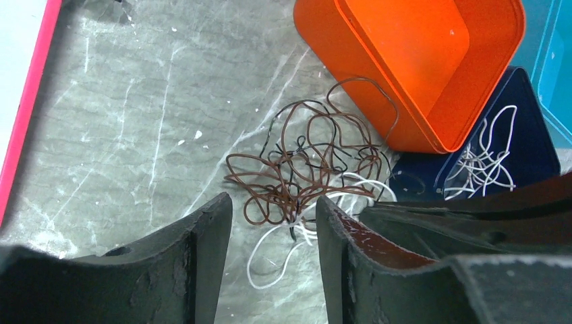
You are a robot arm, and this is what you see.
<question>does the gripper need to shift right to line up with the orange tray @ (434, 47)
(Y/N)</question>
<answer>Y</answer>
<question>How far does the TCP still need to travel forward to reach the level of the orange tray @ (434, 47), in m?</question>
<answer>Estimated 0.220 m.</answer>
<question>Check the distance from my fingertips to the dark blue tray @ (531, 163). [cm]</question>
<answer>Close to 40.9 cm.</answer>
